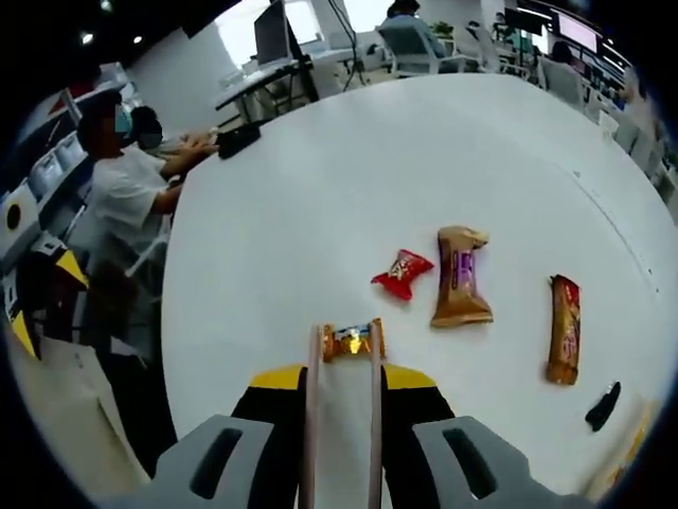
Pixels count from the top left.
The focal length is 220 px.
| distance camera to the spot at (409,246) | 0.177 m |
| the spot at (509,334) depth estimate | 0.121 m |
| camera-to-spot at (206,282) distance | 0.214 m |
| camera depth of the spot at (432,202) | 0.196 m |
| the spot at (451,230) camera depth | 0.157 m |
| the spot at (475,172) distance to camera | 0.204 m |
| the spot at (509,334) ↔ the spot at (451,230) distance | 0.090 m |
